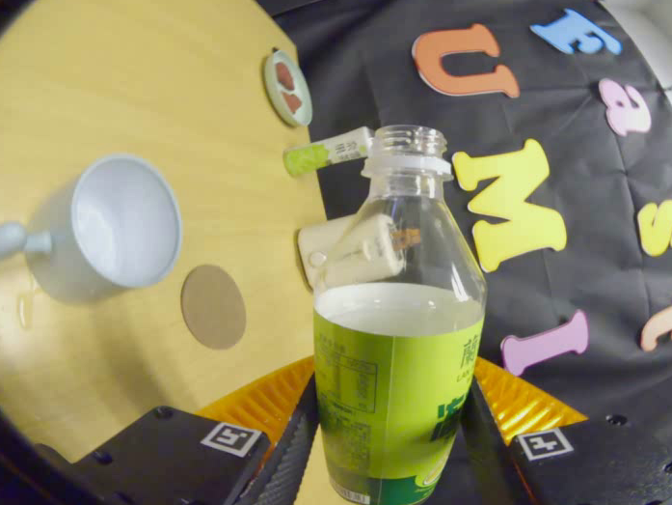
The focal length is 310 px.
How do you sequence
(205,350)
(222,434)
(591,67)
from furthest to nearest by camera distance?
1. (591,67)
2. (205,350)
3. (222,434)

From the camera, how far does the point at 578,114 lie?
0.60 metres

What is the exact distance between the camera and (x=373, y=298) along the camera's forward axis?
90mm

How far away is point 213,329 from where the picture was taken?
0.34 meters

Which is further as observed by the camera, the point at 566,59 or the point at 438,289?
the point at 566,59

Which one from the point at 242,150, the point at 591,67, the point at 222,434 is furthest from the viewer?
the point at 591,67

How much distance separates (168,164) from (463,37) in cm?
88.0

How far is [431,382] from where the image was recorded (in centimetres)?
8.5

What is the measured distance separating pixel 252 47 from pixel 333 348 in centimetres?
69.3

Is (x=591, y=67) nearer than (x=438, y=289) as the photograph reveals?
No

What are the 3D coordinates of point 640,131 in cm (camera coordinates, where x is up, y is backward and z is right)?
(43.4, -53.4, 93.5)

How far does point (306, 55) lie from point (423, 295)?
0.96 metres

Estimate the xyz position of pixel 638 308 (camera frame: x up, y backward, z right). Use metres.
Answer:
(-0.232, -0.601, 0.919)

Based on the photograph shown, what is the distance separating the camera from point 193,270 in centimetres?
32.2

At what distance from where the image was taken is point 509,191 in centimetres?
68.6

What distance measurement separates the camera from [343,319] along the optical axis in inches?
3.61

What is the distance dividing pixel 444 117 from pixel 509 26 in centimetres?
48.0

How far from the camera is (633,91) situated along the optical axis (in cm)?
50.3

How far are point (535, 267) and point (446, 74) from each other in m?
0.66

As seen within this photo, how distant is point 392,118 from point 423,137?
72.2 cm

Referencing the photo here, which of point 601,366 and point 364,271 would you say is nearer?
point 364,271

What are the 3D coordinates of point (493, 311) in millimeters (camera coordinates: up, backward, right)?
(-185, -728, 403)

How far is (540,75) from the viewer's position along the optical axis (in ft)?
1.98
